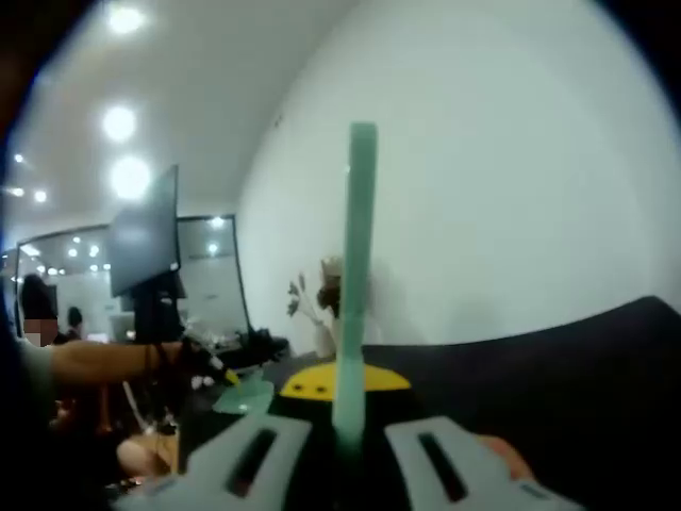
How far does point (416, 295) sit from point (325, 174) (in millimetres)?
676

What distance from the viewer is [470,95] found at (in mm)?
423

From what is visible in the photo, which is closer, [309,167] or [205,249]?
[309,167]

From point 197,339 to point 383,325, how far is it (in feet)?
1.963

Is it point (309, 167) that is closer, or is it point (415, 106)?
point (415, 106)

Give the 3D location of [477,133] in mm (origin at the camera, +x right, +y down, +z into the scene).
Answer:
(328, -316, 442)

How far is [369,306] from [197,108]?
188.8cm

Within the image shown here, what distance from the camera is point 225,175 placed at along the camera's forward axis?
2.010 m

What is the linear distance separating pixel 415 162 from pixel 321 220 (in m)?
0.542

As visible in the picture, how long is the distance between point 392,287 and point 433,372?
35.0cm

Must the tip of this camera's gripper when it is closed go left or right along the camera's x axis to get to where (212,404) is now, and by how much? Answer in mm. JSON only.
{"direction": "left", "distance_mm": 359}

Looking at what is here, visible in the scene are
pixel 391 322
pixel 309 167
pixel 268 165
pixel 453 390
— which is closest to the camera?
pixel 453 390

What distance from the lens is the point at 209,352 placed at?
0.419 metres

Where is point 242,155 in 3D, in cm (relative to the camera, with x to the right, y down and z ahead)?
(-106.2, -99.1, 186.0)

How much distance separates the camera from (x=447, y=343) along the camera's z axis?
0.567 meters

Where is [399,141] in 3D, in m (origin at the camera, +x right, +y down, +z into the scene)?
(0.160, -0.371, 0.638)

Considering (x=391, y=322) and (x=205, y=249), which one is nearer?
(x=391, y=322)

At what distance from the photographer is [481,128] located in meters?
0.429

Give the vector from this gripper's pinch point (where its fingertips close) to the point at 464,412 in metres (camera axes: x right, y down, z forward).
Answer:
(0.149, 0.163, 0.096)

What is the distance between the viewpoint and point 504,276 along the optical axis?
436mm

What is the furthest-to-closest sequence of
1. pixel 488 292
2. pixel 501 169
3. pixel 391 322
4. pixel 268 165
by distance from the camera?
1. pixel 268 165
2. pixel 391 322
3. pixel 488 292
4. pixel 501 169

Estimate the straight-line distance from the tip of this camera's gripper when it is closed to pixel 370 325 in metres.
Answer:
0.721

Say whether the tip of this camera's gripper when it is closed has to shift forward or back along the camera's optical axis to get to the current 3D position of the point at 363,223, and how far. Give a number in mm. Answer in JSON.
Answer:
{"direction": "back", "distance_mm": 57}

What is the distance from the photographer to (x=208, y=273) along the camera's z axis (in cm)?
232.0

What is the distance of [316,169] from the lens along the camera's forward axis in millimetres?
1035

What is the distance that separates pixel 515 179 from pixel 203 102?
197.4 centimetres

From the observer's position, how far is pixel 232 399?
423 mm
